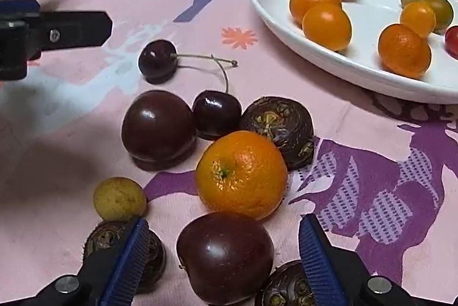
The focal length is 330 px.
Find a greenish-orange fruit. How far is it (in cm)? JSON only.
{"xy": [440, 11], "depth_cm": 25.6}
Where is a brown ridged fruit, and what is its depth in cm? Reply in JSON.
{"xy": [280, 127], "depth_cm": 16.9}
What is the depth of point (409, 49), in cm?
19.7
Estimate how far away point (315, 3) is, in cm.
23.7
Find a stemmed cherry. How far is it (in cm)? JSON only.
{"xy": [216, 115], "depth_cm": 18.1}
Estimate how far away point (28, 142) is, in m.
0.193
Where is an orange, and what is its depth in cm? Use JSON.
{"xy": [242, 175], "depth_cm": 13.8}
